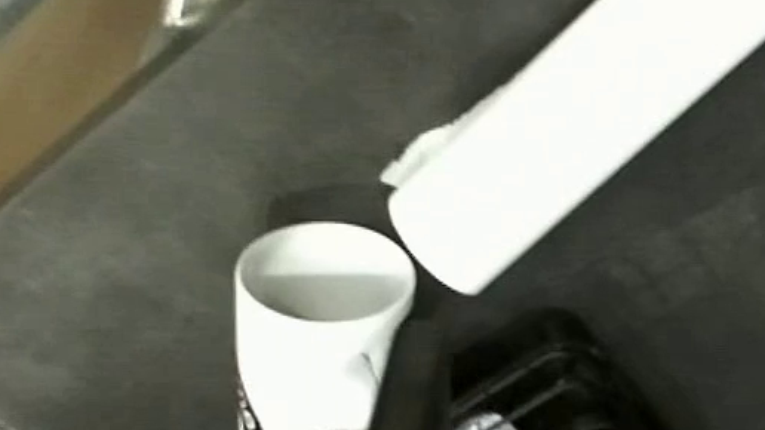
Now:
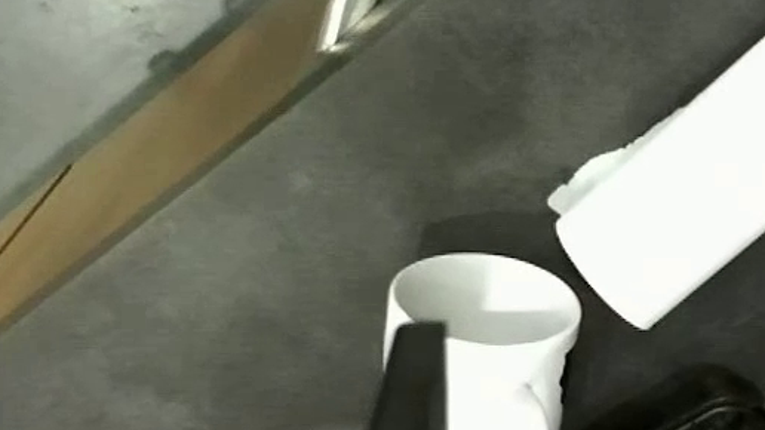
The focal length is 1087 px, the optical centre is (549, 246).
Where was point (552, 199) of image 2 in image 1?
[386, 175]
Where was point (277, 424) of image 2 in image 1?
[152, 380]
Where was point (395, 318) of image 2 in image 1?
[242, 295]
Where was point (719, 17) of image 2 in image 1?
[532, 3]
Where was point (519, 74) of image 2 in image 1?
[346, 63]
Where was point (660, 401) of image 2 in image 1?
[507, 339]
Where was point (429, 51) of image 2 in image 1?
[257, 45]
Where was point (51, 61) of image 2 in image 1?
out of view
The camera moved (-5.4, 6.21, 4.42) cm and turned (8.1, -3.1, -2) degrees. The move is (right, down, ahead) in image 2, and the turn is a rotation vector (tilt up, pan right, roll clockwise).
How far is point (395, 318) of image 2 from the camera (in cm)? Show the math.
In image 1: (242, 295)
Lens distortion: small
Corrected for the turn = (242, 295) rotated by (-8.1, 3.1, 2) degrees = (296, 439)
Shift in y = 439 - 318 = 121 px
Pixels from centre = 439 - 246 = 193 px
Depth = (focal length * move down - pixels from centre * move ahead) / shift = (1087 * 6.21 - 193 * 4.42) / 121 = (6750.27 - 853.06) / 121 = 5897.21 / 121 = 48.7 cm
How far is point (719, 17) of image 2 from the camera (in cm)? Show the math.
In image 1: (532, 3)
Lens distortion: small
Corrected for the turn = (532, 3) rotated by (-8.1, 3.1, 2) degrees = (596, 161)
Shift in y = 161 - 17 = 144 px
Pixels from centre = 161 - 246 = -85 px
Depth = (focal length * move down - pixels from centre * move ahead) / shift = (1087 * 6.21 - (-85) * 4.42) / 144 = (6750.27 - (-375.7)) / 144 = 7125.97 / 144 = 49.5 cm
